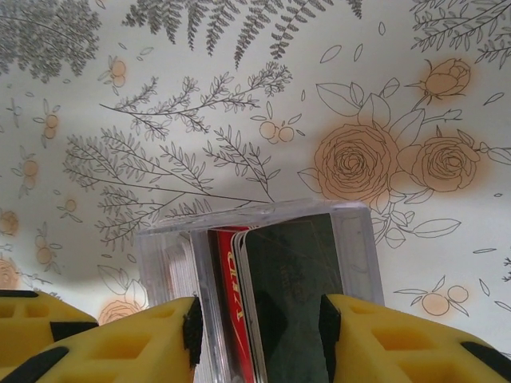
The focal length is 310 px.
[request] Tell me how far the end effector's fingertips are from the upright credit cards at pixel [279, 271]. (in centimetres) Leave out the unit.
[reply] 1.6
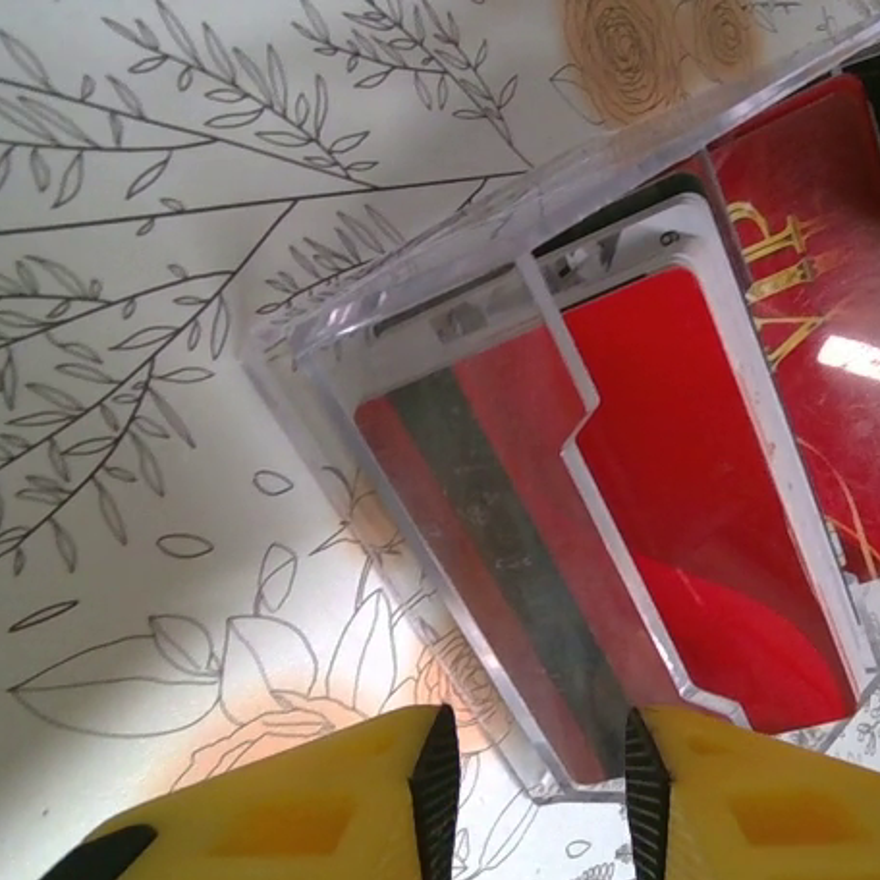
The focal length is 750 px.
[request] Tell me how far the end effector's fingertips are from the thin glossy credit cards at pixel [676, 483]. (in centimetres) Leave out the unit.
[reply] 4.3
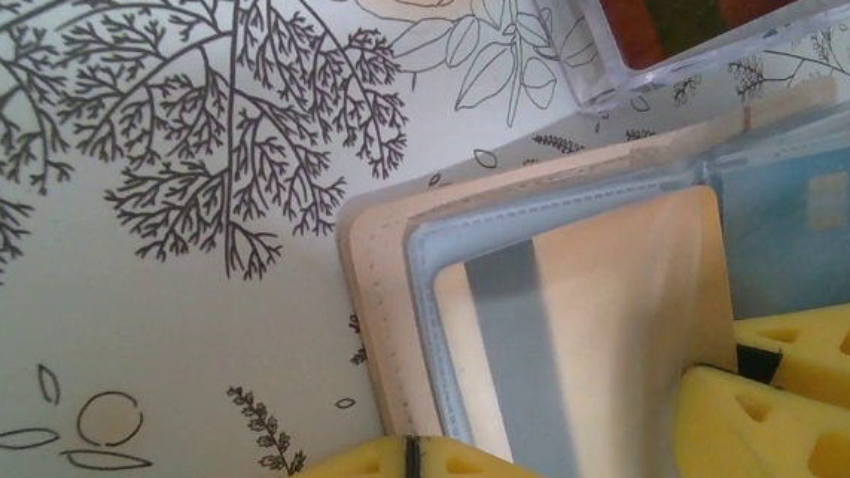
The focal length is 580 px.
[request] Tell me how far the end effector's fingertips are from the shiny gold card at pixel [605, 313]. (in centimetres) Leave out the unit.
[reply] 4.3
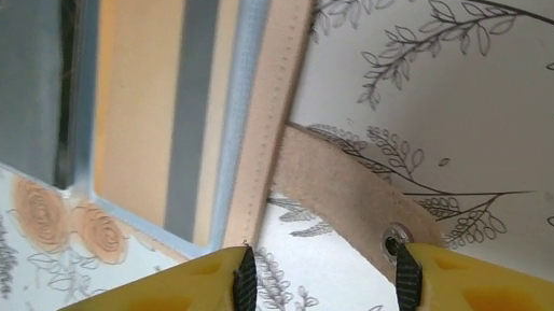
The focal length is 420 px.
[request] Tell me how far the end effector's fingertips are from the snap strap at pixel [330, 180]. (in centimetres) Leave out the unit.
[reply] 3.2
